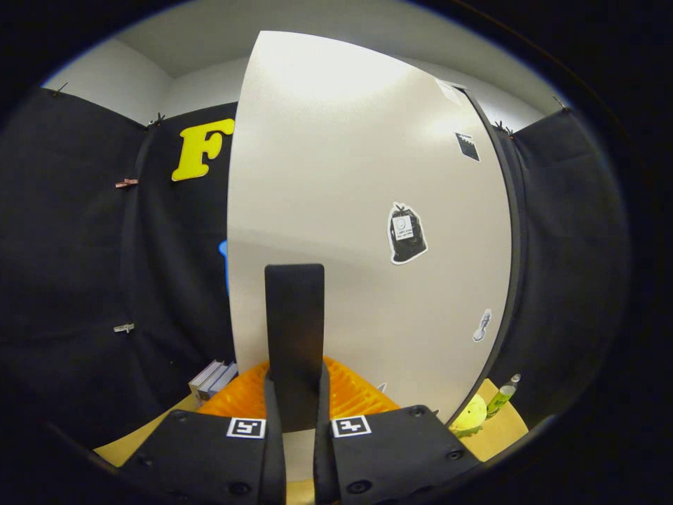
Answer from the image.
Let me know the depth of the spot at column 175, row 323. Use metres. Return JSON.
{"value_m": 0.682}
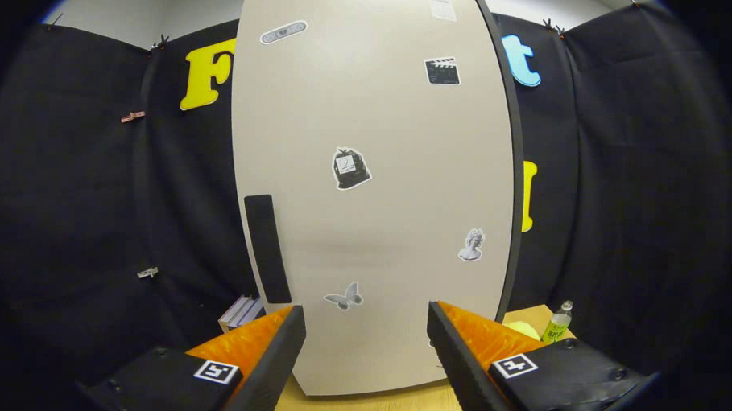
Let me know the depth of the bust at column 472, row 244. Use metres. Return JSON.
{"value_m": 0.318}
